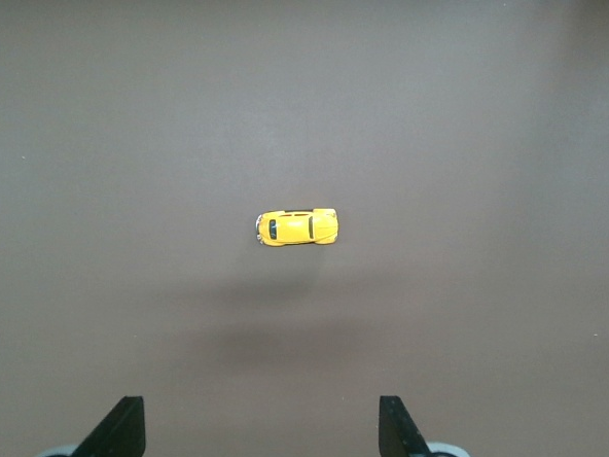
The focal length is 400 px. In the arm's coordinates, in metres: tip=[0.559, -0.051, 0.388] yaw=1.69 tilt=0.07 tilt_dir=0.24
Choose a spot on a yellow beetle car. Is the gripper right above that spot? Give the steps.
Yellow beetle car: pixel (279, 229)
Spot straight below the gripper: (278, 251)
Error right in the picture ≈ 0.002 m
Error up in the picture ≈ 0.034 m
Picture right, in the arm's axes = (cos(yaw), sin(yaw)) = (cos(1.69), sin(1.69)) = (-0.119, 0.993)
Picture up, in the arm's axes = (-sin(yaw), cos(yaw)) = (-0.993, -0.119)
Move = error right * picture right + error up * picture up = 0.002 * (-0.119, 0.993) + 0.034 * (-0.993, -0.119) = (-0.034, -0.002) m
Target = tip + move = (0.559, -0.051) + (-0.034, -0.002) = (0.525, -0.053) m
Distance to move = sqrt((-0.034)^2 + (-0.002)^2) = 0.034 m
Lined up (within 0.02 m)? 0.034 >= 0.02, so no
